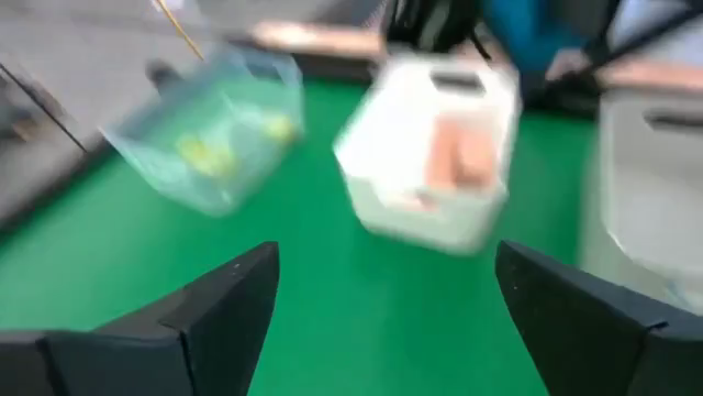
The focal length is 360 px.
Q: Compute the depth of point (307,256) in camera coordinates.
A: 34 centimeters
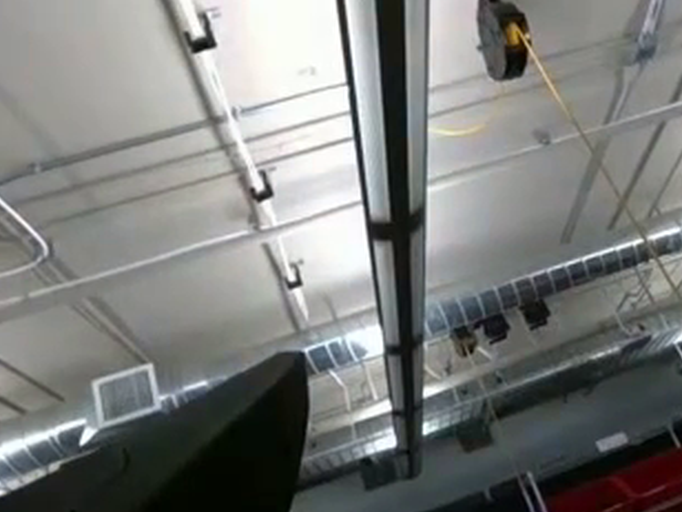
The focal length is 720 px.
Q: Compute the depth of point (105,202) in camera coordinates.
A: 289 centimeters
